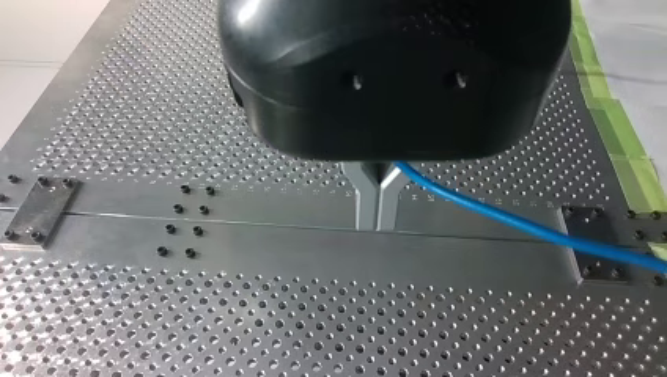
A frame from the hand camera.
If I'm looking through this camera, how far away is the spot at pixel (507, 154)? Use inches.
24.6 in.

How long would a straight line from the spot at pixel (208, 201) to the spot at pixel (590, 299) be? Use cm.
43.1 cm or so.

